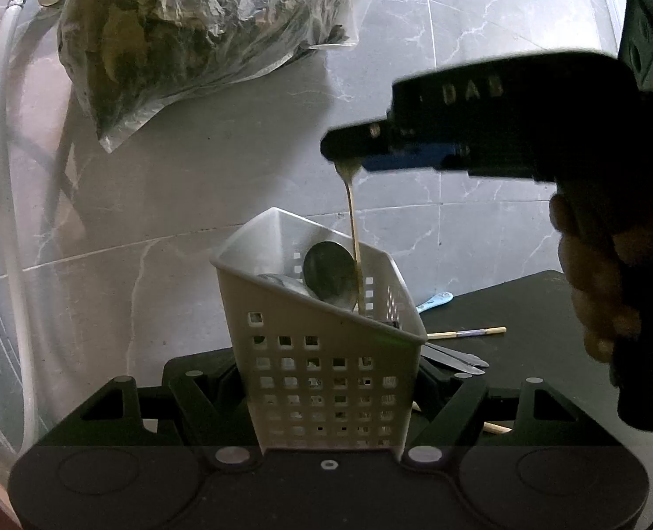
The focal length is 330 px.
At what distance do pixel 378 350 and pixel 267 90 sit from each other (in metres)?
0.301

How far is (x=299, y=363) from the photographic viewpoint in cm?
11.0

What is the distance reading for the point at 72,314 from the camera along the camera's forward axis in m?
0.293

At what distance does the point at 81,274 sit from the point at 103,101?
0.216 m

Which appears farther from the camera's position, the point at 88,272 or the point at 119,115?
the point at 88,272

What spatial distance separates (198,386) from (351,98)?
0.339 meters

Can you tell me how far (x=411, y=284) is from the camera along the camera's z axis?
1.433 feet

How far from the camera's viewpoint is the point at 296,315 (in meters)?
0.103

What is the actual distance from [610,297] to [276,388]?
0.130m

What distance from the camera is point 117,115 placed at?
17.4cm

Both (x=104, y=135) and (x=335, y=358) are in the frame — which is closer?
(x=335, y=358)

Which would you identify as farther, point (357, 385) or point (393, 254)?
point (393, 254)

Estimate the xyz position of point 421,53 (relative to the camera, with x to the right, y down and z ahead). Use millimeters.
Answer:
(121, -274, 344)

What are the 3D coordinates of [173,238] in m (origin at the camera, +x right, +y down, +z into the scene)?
(-0.161, -0.029, 0.317)

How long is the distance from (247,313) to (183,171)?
25.5 centimetres

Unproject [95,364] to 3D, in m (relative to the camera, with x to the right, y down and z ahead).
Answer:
(-0.287, 0.119, 0.317)

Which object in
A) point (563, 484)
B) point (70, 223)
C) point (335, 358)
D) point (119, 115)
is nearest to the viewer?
point (563, 484)

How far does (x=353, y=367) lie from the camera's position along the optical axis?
4.26 inches

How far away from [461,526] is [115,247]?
363mm

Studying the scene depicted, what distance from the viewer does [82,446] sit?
0.050 meters

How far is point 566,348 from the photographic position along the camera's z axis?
1.013 ft

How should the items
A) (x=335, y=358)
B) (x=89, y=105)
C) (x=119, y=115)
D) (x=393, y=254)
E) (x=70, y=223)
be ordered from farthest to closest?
(x=393, y=254) → (x=70, y=223) → (x=119, y=115) → (x=89, y=105) → (x=335, y=358)

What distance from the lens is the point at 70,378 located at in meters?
0.307
